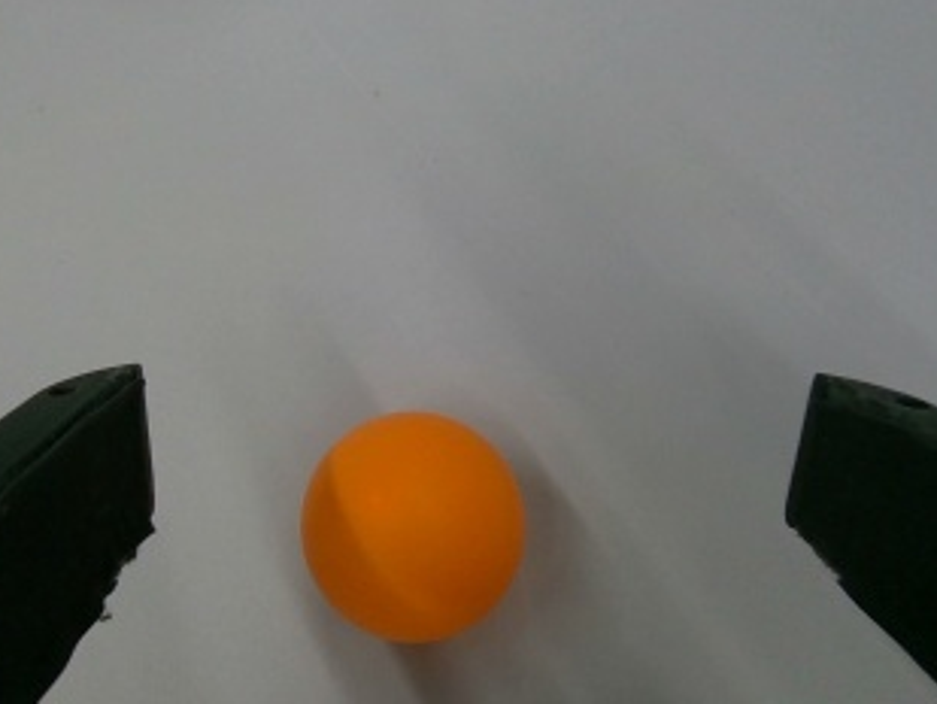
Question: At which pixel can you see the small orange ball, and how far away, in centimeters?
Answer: [413, 526], 11 cm

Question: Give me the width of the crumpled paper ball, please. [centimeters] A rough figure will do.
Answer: No crumpled paper ball visible

